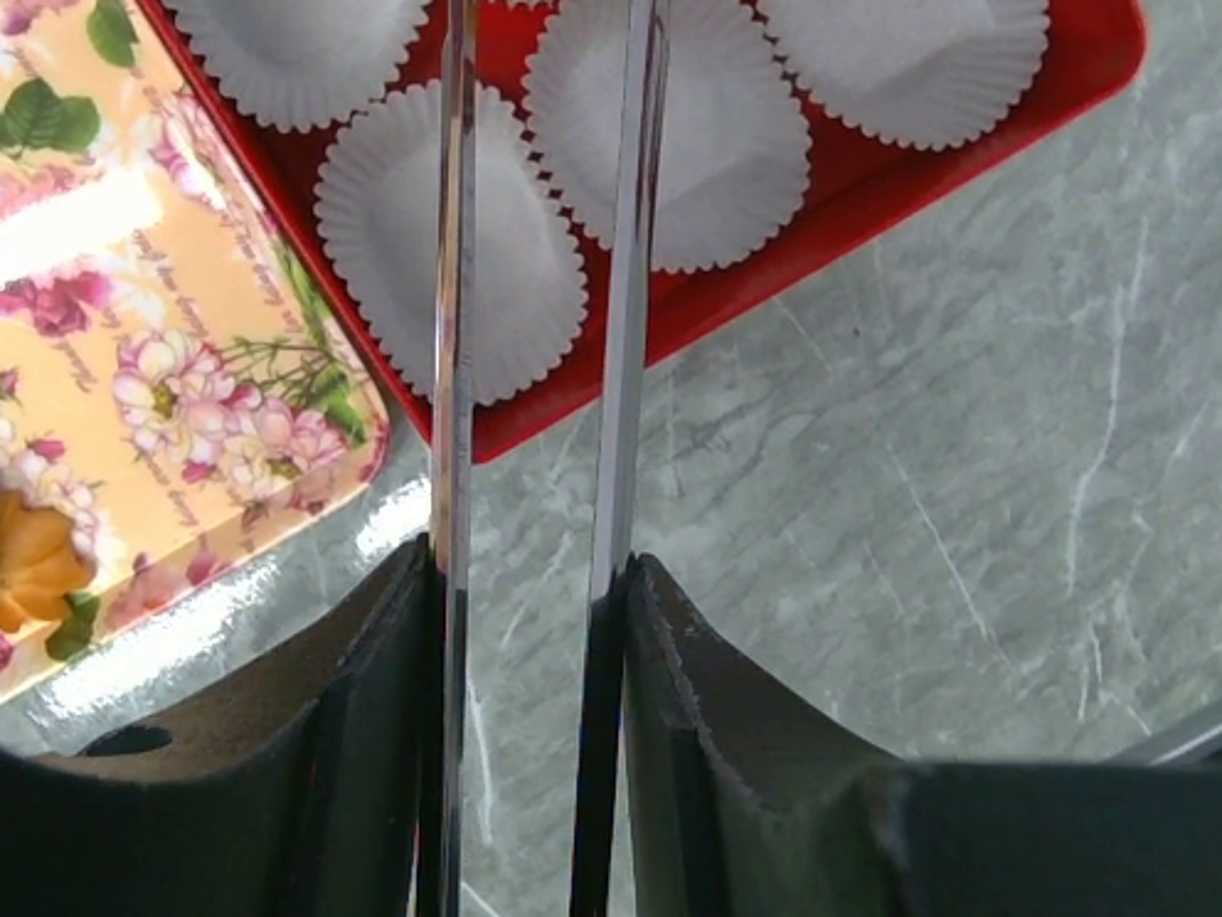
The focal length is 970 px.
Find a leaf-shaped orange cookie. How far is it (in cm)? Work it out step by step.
Location: (43, 570)
Opposite edges: (35, 509), (40, 620)
Apparent size = √((40 - 35)² + (620 - 509)²) = 111 px
True size ≈ 3.3 cm
Depth = focal length · true size / apparent size = 970 · 3.3 / 111 = 28.8 cm
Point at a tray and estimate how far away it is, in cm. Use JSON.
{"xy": [868, 188], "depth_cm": 26.2}
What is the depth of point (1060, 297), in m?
0.311
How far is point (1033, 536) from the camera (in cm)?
33.6
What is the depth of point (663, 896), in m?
0.084
